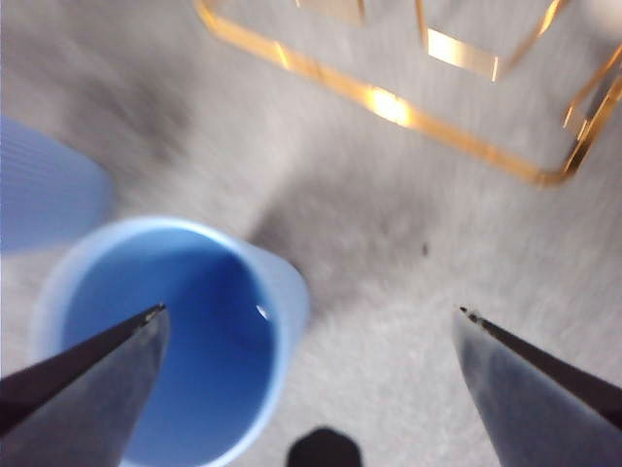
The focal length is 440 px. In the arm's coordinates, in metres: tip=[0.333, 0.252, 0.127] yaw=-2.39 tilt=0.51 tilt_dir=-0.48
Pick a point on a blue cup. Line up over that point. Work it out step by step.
Blue cup: at (236, 301)
Where the gripper would land: (353, 300)
Gap right in the picture ~ -0.066 m
Gap up in the picture ~ -0.002 m
Picture right, in the arm's axes = (cos(yaw), sin(yaw)) = (cos(-2.39), sin(-2.39)) = (-0.731, -0.683)
Picture up, in the arm's axes = (-sin(yaw), cos(yaw)) = (0.683, -0.731)
Move = gap right * picture right + gap up * picture up = -0.066 * (-0.731, -0.683) + (-0.002) * (0.683, -0.731) = (0.047, 0.047) m
Goal = tip + move = (0.333, 0.252) + (0.047, 0.047) = (0.380, 0.299) m
Length of the move = sqrt(0.047**2 + 0.047**2) = 0.066 m
Already lined up (within 0.02 m)? 0.066 >= 0.02, so no
